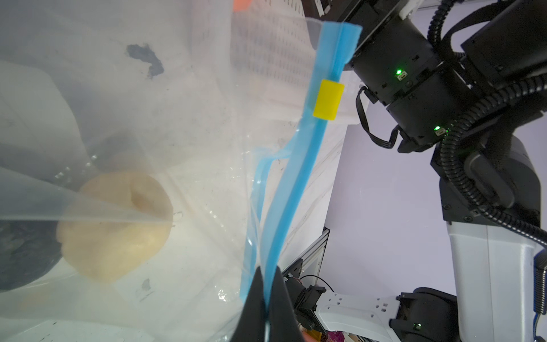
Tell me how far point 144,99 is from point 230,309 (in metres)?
0.402

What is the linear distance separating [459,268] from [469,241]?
0.123 ft

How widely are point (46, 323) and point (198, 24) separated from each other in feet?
1.007

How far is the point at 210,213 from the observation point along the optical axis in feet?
0.943

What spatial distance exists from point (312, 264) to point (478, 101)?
2.348 ft

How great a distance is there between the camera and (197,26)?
0.661 ft

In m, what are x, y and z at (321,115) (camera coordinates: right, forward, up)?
(0.022, 0.080, 0.020)

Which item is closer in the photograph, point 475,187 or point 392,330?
point 475,187

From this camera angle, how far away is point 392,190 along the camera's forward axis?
629 millimetres

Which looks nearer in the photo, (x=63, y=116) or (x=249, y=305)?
(x=249, y=305)

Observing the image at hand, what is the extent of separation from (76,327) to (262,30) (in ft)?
1.257

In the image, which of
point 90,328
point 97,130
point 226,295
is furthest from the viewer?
point 226,295

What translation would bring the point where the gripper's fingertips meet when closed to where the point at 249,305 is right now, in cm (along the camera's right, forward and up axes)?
(-0.6, -2.5, 0.5)

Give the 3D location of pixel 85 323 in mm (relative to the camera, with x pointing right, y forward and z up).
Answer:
(-193, 200, -152)

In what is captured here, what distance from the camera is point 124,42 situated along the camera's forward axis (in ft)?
0.537

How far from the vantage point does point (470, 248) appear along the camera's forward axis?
0.185 metres

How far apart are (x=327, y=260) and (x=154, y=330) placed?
0.727 metres

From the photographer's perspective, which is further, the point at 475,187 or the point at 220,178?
the point at 220,178

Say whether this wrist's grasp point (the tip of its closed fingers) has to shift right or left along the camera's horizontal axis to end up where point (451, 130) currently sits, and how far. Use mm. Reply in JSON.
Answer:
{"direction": "right", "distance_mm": 148}

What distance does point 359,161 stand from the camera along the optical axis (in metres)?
0.677

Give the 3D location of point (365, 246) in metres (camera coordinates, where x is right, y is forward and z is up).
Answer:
(0.365, 0.724, -0.275)

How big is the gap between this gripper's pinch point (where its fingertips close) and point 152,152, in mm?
178

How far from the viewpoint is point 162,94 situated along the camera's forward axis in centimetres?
19.6

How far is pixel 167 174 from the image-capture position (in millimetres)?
223

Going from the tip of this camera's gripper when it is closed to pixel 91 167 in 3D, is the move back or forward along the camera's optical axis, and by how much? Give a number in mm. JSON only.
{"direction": "forward", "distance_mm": 76}

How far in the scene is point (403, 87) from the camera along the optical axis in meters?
0.174

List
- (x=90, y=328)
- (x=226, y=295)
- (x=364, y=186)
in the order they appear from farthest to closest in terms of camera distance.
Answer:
(x=364, y=186) → (x=226, y=295) → (x=90, y=328)
